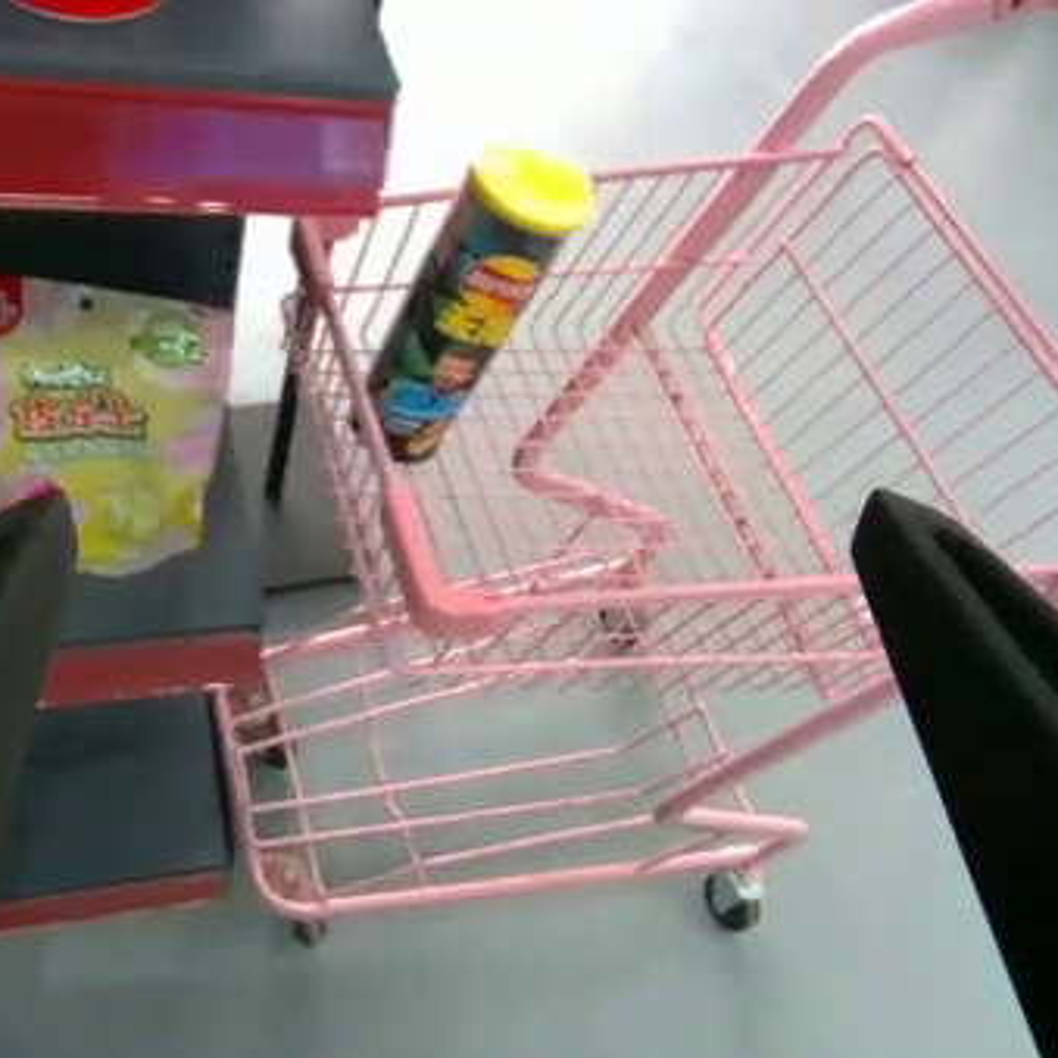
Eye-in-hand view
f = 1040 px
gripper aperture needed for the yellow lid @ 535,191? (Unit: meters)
0.062 m.
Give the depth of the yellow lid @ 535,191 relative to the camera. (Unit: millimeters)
532 mm.
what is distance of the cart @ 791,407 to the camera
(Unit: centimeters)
172.9 cm.
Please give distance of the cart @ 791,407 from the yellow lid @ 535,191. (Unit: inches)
52.9 in.
